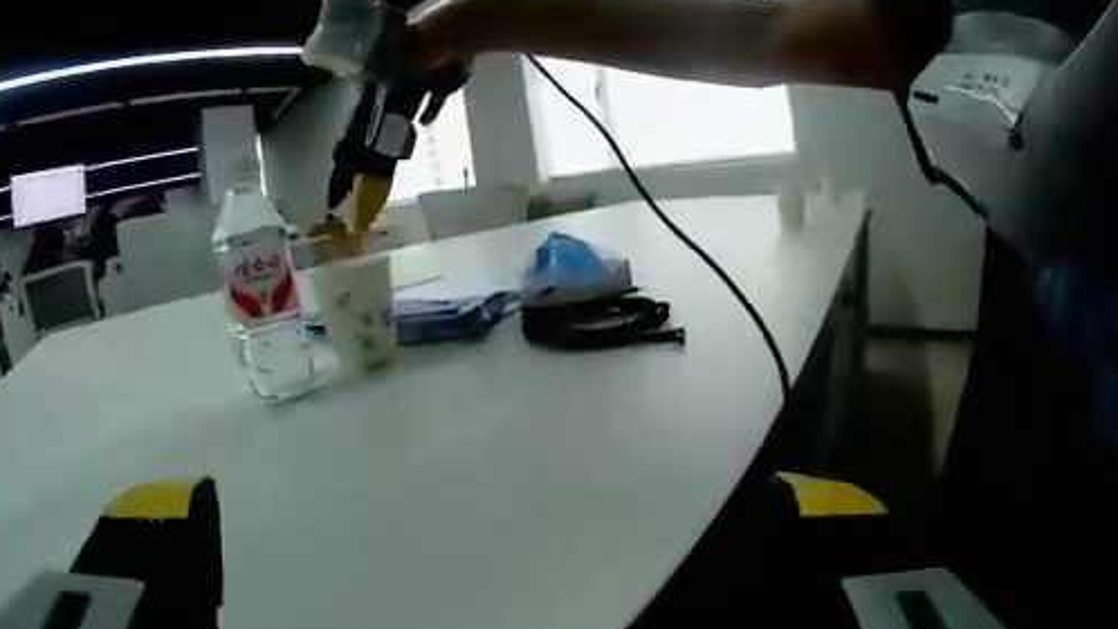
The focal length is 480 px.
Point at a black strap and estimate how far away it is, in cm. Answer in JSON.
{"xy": [564, 322], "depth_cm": 39.1}
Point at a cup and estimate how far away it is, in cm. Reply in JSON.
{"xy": [355, 288], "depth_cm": 35.1}
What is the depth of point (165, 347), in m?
0.512
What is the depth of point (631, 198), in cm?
282.4
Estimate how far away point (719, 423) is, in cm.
21.2
